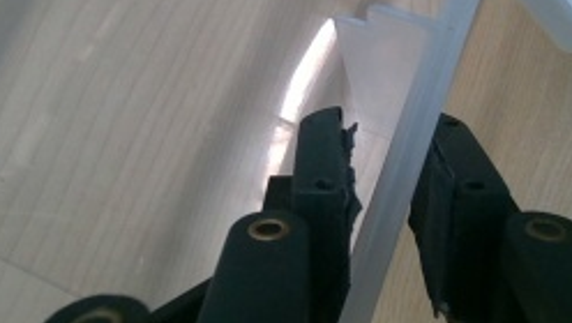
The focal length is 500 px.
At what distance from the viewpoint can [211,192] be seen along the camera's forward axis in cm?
18.5

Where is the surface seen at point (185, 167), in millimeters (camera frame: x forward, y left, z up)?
(188, 36, -2)

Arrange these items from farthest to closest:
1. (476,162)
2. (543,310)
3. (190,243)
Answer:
(190,243)
(476,162)
(543,310)

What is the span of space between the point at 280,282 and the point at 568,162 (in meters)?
0.14

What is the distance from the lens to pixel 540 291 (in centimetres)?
6.0

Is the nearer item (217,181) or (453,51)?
(453,51)

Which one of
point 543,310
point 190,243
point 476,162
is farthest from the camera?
point 190,243

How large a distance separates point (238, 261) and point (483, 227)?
0.04 meters

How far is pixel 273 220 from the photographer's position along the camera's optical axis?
0.256 ft

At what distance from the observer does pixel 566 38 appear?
0.11m

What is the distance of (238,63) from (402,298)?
4.06 inches

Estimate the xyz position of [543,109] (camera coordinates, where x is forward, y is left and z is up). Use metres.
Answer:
(0.167, -0.090, 0.018)

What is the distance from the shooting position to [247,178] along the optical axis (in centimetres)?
18.3

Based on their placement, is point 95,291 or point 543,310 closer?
point 543,310

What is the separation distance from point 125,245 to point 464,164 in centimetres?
14.0

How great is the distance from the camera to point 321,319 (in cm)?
8.1

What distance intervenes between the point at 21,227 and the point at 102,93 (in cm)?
5.7

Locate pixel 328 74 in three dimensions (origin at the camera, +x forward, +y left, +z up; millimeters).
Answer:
(184, -16, 32)

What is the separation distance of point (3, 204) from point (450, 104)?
17.1cm

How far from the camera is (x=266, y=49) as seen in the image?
189 mm

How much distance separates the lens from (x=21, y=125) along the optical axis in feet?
0.67

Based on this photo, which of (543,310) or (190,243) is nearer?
(543,310)

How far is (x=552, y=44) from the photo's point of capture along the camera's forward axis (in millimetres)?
169
